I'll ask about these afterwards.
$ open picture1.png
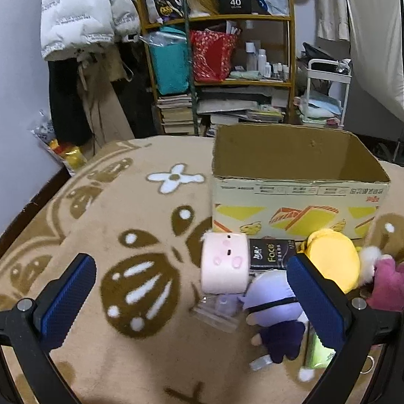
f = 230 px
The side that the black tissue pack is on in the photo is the right.
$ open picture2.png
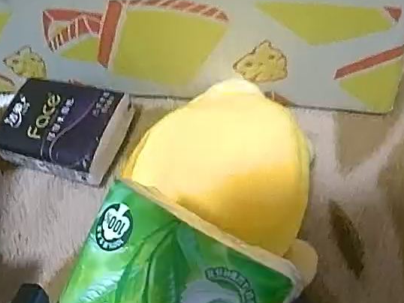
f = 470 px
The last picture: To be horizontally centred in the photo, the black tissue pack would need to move right.
